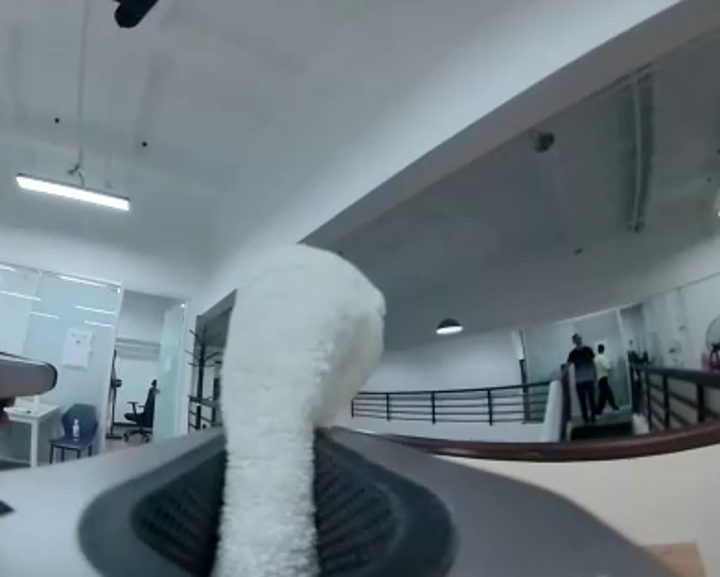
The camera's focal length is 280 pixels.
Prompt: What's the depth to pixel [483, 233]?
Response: About 163.7 inches.

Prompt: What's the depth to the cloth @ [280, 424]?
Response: About 3.3 inches.

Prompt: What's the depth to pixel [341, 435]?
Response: About 3.5 inches.

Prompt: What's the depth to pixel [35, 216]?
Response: About 79.3 inches.

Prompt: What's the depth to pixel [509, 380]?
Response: About 202.1 inches.

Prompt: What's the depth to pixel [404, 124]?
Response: About 53.6 inches.

